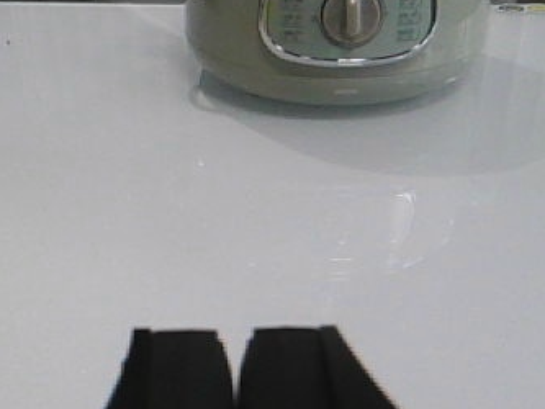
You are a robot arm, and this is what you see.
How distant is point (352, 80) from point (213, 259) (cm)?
about 19.7 centimetres
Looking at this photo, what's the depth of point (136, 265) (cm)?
about 44.0 centimetres
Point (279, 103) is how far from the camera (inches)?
about 24.9 inches
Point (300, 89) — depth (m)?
about 0.583 metres
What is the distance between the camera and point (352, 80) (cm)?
about 57.4 centimetres
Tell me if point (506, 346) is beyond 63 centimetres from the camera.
no
